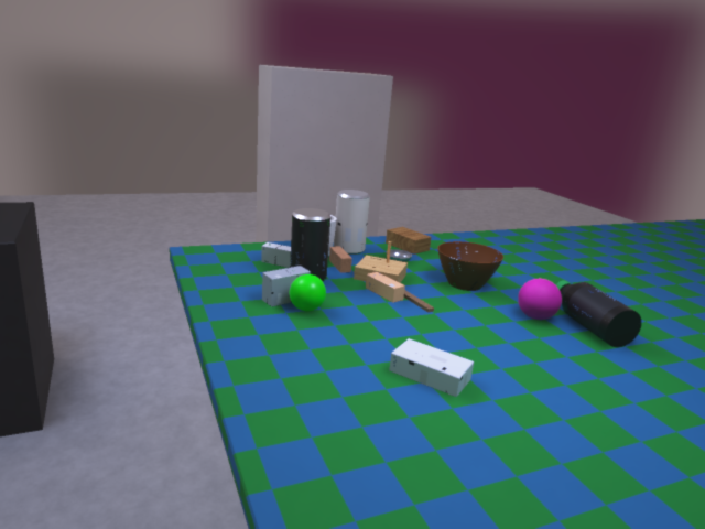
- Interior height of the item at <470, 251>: 60mm
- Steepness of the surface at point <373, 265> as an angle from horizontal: 2°
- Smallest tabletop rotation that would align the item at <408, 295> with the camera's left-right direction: 58°
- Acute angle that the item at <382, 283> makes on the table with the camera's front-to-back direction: 41°
